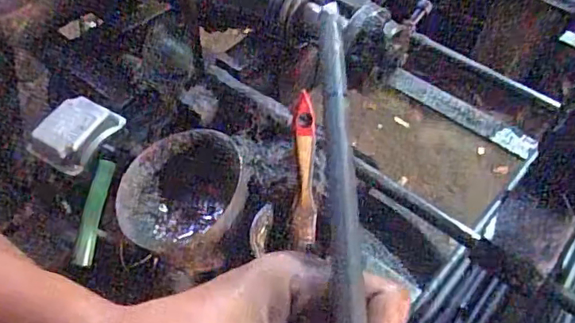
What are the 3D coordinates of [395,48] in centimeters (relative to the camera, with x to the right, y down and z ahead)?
(10.6, -11.2, 52.4)

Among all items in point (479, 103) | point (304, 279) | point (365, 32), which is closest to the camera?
point (304, 279)

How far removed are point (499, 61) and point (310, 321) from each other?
18.68 inches

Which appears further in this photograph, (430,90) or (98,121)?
(430,90)

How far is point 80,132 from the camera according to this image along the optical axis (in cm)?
56.2

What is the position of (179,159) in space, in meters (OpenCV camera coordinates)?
(-0.107, -0.002, 0.526)

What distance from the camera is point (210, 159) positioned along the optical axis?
523 mm

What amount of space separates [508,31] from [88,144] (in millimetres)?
453

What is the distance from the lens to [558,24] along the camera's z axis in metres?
0.502

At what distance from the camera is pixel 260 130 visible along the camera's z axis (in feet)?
1.737

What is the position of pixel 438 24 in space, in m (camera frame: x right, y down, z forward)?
(0.163, -0.148, 0.570)

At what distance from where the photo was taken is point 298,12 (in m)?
0.585

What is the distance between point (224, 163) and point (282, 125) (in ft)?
0.225

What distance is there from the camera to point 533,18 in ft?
1.672

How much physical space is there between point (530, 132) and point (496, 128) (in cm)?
4.1

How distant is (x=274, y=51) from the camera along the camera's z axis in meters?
0.639

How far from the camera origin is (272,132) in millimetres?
527

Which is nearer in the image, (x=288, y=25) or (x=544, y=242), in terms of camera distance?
(x=544, y=242)

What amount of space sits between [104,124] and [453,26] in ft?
1.280

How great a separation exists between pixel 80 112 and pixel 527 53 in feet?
1.567

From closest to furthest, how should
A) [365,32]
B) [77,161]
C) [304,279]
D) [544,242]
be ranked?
[304,279]
[544,242]
[365,32]
[77,161]

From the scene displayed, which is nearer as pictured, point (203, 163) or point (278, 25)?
point (203, 163)

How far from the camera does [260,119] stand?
20.94 inches
